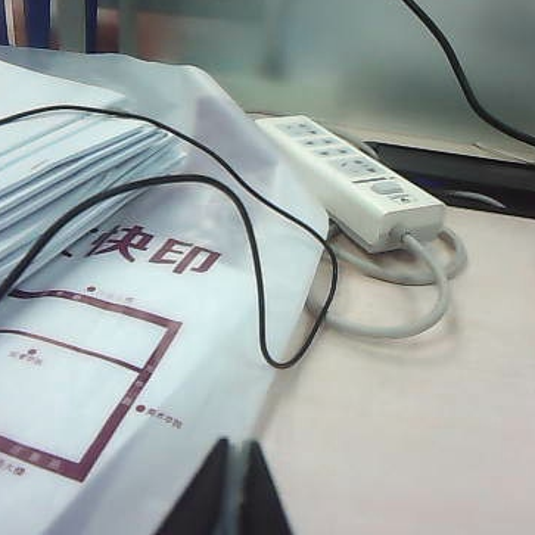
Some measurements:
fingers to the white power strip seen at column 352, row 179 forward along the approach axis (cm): 35.5
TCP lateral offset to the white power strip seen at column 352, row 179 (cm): right 4.2
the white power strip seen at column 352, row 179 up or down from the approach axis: down
